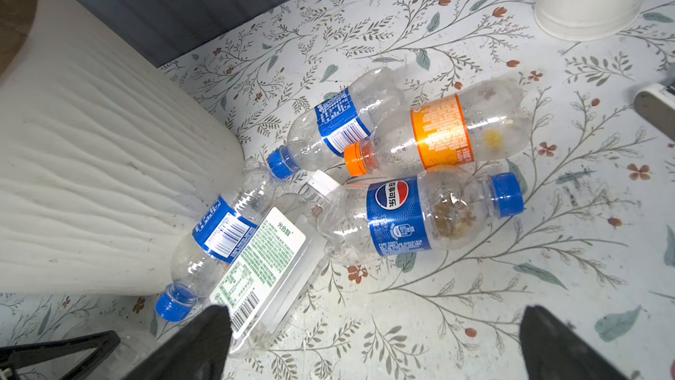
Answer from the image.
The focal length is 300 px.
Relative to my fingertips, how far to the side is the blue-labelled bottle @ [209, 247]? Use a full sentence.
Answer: To line the gripper up with the blue-labelled bottle @ [209, 247], it needs to move 15.1 cm to the left.
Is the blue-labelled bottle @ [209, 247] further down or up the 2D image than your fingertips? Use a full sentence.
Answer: In the 2D image, the blue-labelled bottle @ [209, 247] appears further up.
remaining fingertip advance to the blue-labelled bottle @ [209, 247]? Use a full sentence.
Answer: Projected onto the approach axis, the distance from the fingertips to the blue-labelled bottle @ [209, 247] comes to 14.9 cm.
